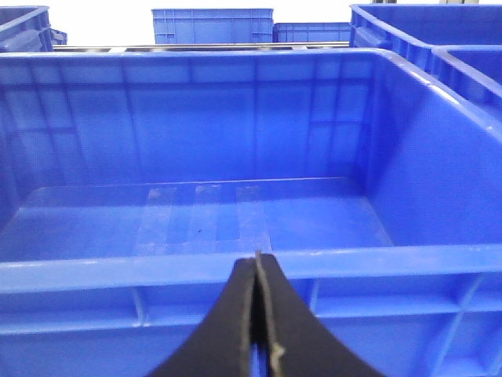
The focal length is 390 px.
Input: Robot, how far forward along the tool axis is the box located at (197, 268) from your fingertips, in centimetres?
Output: 2.6 cm or so.
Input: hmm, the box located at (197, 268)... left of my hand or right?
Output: Left, judging by the image.
